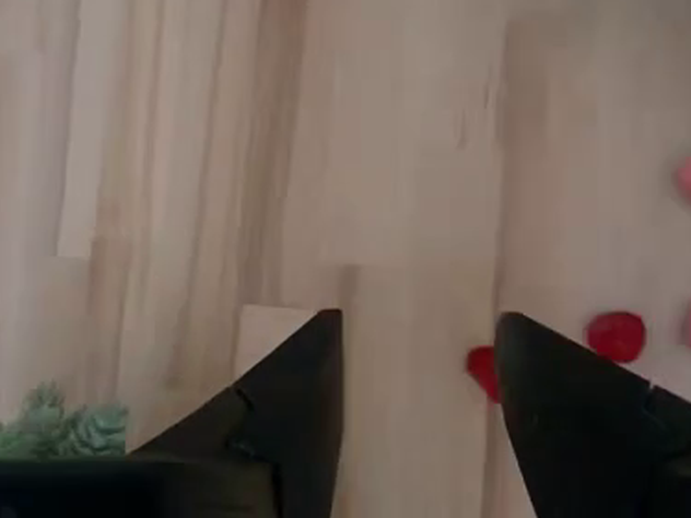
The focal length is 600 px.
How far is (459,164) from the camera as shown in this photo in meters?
0.308

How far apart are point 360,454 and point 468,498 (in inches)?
2.30

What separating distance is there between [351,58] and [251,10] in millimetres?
67

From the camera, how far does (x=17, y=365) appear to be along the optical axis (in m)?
0.359

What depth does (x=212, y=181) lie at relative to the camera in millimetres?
339

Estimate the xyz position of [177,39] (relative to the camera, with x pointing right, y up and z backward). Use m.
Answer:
(-0.098, 0.129, -0.349)

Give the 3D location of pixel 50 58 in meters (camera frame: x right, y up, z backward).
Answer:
(-0.181, 0.124, -0.367)

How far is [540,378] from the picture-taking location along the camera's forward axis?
0.277ft

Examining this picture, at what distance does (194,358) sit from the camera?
335 mm

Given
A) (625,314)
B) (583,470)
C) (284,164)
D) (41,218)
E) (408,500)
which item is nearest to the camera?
(583,470)

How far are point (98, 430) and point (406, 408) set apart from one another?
0.145 meters

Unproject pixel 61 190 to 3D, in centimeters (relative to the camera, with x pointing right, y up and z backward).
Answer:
(-16.9, 4.1, -36.0)

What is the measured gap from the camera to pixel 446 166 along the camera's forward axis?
30.9cm

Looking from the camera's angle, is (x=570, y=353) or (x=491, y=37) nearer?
(x=570, y=353)

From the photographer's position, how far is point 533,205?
11.76 inches

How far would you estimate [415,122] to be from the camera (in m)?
0.315

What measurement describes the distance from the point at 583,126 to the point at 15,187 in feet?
1.083

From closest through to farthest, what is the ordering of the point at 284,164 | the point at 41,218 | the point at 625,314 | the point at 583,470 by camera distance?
the point at 583,470, the point at 625,314, the point at 284,164, the point at 41,218

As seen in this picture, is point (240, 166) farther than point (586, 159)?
Yes

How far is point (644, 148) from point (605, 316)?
86mm

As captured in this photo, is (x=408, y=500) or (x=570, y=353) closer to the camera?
(x=570, y=353)

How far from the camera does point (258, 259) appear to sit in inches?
12.98

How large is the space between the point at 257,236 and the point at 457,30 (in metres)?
0.155
